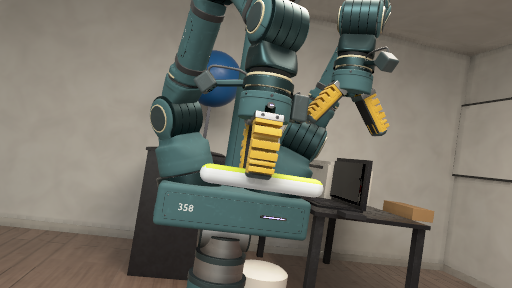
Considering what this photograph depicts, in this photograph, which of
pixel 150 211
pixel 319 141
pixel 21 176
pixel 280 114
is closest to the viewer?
pixel 280 114

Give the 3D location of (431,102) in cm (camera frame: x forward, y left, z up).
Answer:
(426.3, -216.1, 51.1)

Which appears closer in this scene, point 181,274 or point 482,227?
point 181,274

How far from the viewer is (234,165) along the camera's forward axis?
980 mm

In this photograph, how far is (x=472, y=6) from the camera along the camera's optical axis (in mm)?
3185

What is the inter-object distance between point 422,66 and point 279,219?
4.087 m

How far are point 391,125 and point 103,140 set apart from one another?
127.82 inches

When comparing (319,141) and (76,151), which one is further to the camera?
(76,151)

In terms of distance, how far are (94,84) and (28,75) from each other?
60.8cm

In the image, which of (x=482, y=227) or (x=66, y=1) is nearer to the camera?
(x=66, y=1)

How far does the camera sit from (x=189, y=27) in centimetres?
76.6

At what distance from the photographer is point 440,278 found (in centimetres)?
387.9

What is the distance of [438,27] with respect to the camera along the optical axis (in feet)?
12.191

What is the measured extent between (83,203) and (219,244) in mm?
3063

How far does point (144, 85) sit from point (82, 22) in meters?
0.860

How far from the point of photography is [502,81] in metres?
3.861

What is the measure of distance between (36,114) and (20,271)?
5.405ft

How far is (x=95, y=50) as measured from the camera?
3515 millimetres

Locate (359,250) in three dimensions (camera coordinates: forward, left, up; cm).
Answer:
(406.5, -121.5, -125.1)

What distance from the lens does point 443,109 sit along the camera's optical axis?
4.296 metres

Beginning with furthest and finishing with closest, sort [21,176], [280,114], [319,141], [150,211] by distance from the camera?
[21,176] > [150,211] > [319,141] > [280,114]

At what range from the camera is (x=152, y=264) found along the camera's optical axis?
2.626 metres

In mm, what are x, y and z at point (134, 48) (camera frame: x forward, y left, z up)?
(3589, 1260, 990)
